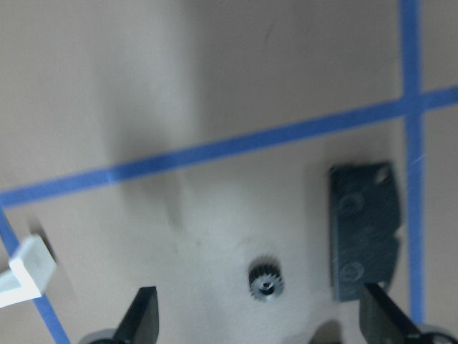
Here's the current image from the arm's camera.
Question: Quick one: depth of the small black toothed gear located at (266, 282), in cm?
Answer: 20.8 cm from the camera.

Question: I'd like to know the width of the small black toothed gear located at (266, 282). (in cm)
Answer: The small black toothed gear located at (266, 282): about 1.9 cm.

